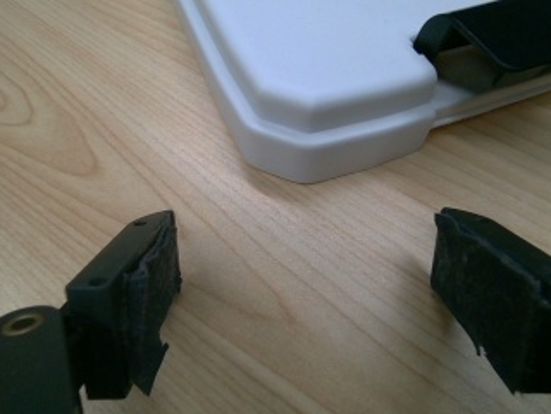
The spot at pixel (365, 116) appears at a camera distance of 10.6cm.
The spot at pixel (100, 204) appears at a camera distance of 11.8cm.
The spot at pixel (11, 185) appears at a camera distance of 12.1cm.
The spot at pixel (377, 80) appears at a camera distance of 10.4cm.
